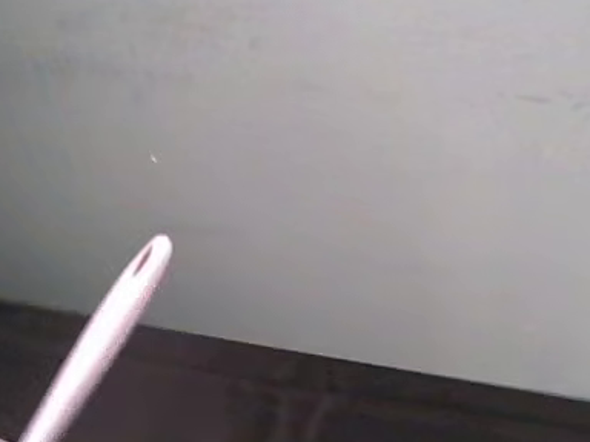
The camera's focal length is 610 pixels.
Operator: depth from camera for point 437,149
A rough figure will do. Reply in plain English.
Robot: 67 cm or so.
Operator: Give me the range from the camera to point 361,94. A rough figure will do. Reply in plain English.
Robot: The depth is 67 cm.
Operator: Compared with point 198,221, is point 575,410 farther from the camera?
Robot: no
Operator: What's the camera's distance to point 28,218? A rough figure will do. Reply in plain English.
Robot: It's about 84 cm away.
